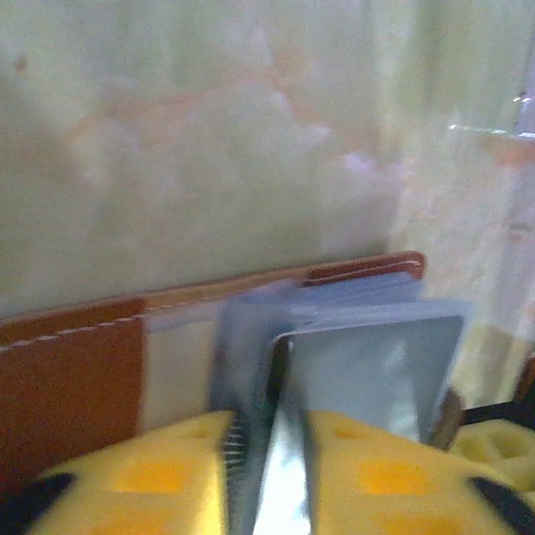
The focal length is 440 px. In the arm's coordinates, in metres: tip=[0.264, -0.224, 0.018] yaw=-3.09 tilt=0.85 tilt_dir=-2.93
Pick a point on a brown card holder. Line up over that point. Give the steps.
Brown card holder: at (15, 396)
Where the gripper would land: (269, 404)
Error right in the image ≈ -0.045 m
Error up in the image ≈ 0.024 m
Image right, in the arm's axes = (cos(yaw), sin(yaw)) = (cos(-3.09), sin(-3.09)) = (-0.999, -0.052)
Image up, in the arm's axes = (-sin(yaw), cos(yaw)) = (0.052, -0.999)
Move = error right · image right + error up · image up = -0.045 · (-0.999, -0.052) + 0.024 · (0.052, -0.999) = (0.046, -0.022) m
Target = tip + move = (0.264, -0.224) + (0.046, -0.022) = (0.310, -0.246) m
Distance to move = √(0.046² + (-0.022)²) = 0.051 m
Lined up to begin with (within 0.02 m)? 0.051 ≥ 0.02, so no
